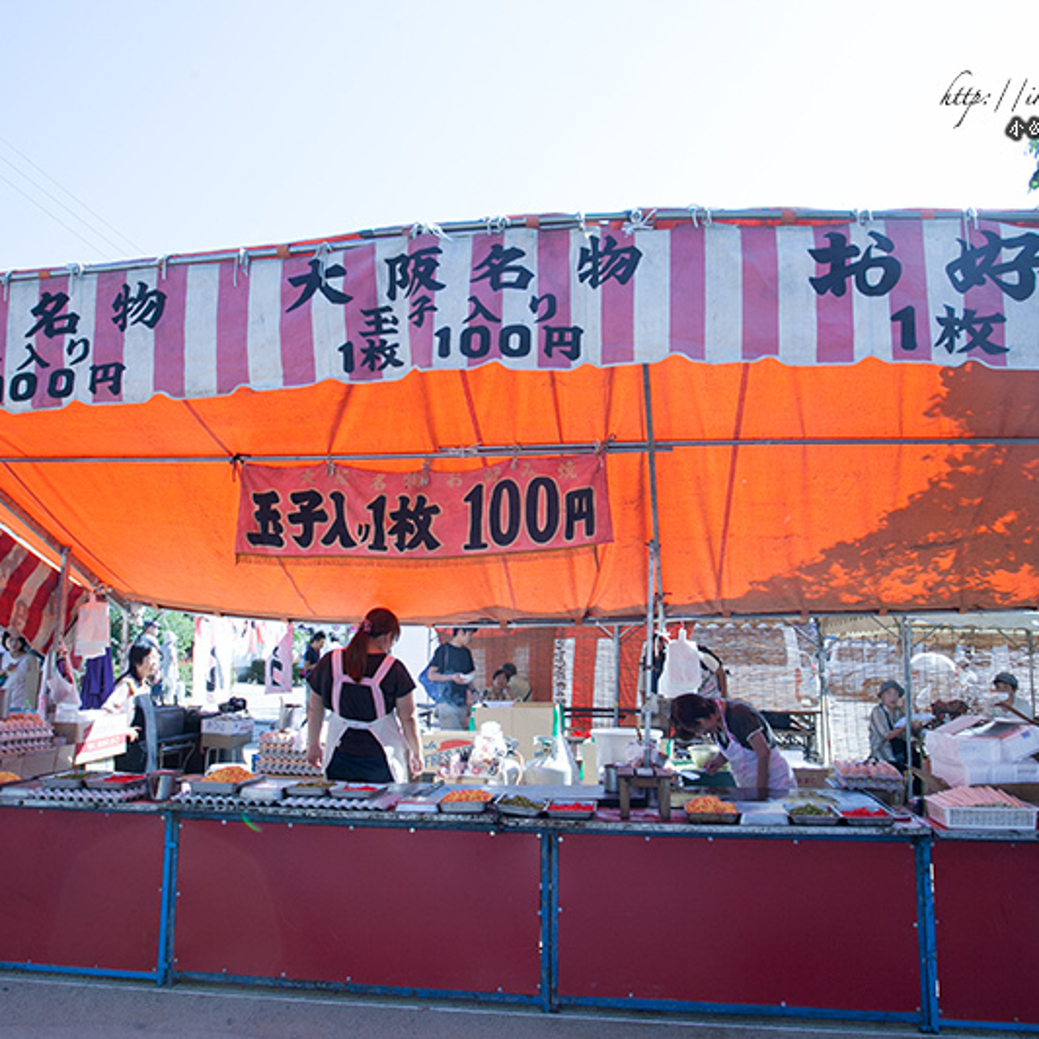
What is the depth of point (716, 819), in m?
4.37
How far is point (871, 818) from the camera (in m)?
4.31
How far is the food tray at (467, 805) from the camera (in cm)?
453.9
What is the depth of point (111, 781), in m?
5.20
